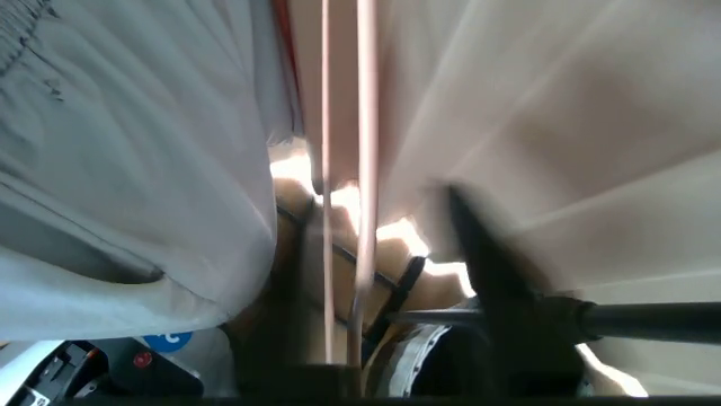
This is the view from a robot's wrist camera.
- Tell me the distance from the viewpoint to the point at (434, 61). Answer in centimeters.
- Roughly 44.7 cm
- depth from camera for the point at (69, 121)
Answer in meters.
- Roughly 0.180 m
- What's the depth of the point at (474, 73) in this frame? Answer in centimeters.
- Roughly 43.2 cm
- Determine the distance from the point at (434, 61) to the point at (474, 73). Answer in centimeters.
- Roughly 5.1 cm
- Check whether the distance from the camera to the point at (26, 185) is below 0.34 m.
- Yes
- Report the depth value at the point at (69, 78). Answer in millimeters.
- Roughly 174 mm
